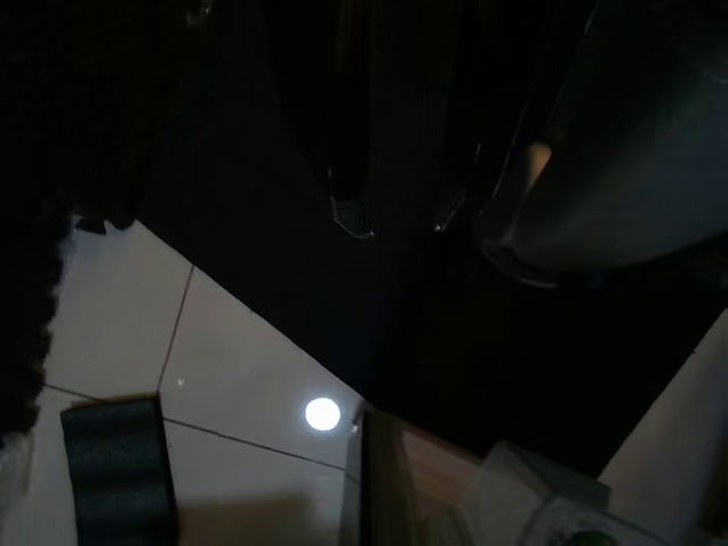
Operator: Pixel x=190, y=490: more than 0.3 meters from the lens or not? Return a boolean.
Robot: True
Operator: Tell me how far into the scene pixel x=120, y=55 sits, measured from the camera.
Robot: Approximately 0.531 meters.
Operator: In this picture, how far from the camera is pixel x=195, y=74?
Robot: Approximately 0.592 meters.
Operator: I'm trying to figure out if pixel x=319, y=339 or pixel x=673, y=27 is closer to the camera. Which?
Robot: Pixel x=673, y=27.
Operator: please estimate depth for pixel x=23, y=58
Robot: Approximately 0.432 meters.
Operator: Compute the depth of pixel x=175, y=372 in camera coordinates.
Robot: Approximately 0.628 meters.
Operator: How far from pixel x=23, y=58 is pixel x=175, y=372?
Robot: Approximately 0.403 meters.
